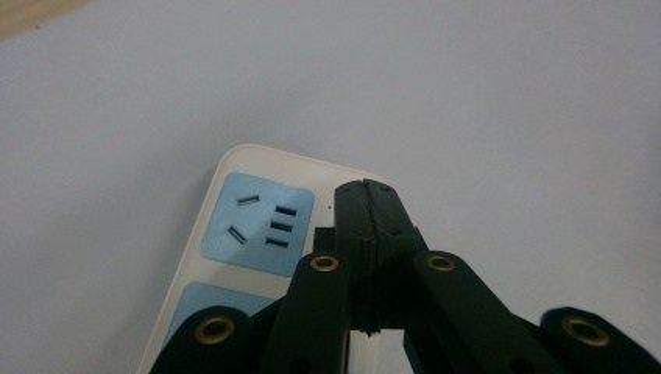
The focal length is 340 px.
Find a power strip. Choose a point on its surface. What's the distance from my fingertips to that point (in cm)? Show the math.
Where the fingertips would meet: pixel (359, 209), depth ~ 11.4 cm
Power strip: pixel (267, 204), depth ~ 12.4 cm
Ahead = object depth - fingertip depth = 12.4 - 11.4 = 1.0 cm
Right of the fingertips ~ -3.3 cm
Down from the fingertips ~ -0.1 cm
Total distance = sqrt(ahead**2 + right**2 + down**2) = sqrt(1.0**2 + (-3.3)**2 + (-0.1)**2) = 3.4 cm
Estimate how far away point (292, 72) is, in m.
0.19
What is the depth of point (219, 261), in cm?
11.2
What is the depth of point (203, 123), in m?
0.17
